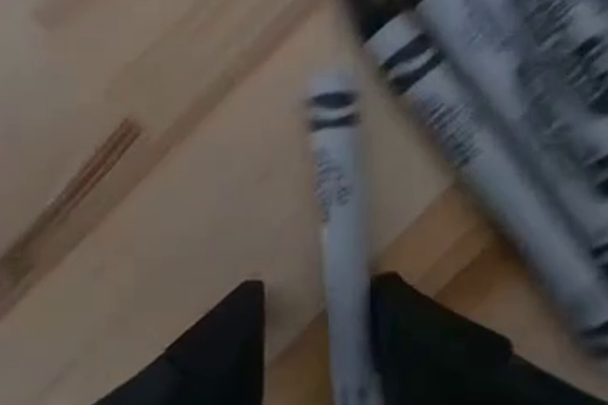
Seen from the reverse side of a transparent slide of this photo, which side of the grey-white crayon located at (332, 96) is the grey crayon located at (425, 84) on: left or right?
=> left
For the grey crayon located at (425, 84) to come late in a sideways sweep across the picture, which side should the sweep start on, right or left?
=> left
